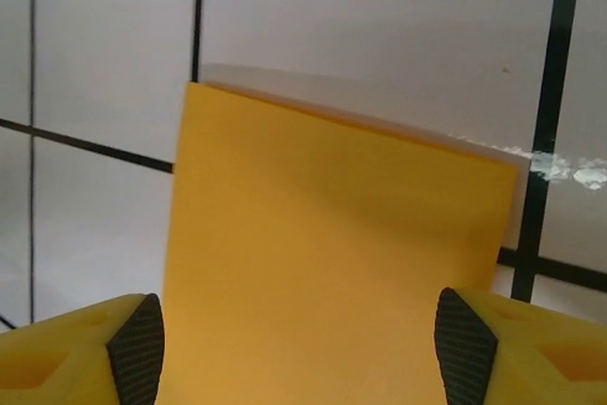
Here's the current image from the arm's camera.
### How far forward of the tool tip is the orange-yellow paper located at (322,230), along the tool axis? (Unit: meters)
0.035 m

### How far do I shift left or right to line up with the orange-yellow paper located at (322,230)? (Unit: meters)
0.007 m to the right

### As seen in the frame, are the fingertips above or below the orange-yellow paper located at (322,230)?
below

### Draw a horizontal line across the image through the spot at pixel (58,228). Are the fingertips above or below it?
below

